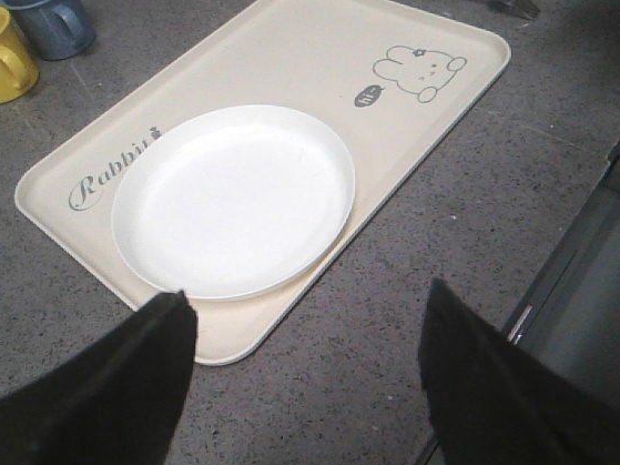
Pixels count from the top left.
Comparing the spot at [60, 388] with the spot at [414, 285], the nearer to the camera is the spot at [60, 388].
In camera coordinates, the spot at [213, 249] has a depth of 39 cm.
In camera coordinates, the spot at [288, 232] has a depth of 39 cm.
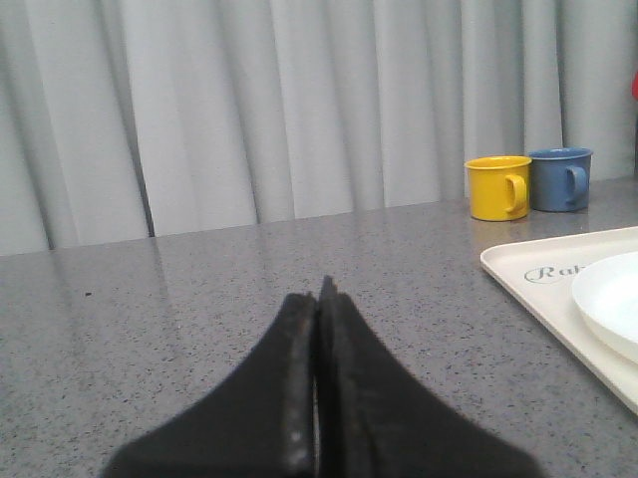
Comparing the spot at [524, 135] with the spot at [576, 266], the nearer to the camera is the spot at [576, 266].
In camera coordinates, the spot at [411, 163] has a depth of 71 cm.
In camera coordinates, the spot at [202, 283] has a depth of 52 cm.
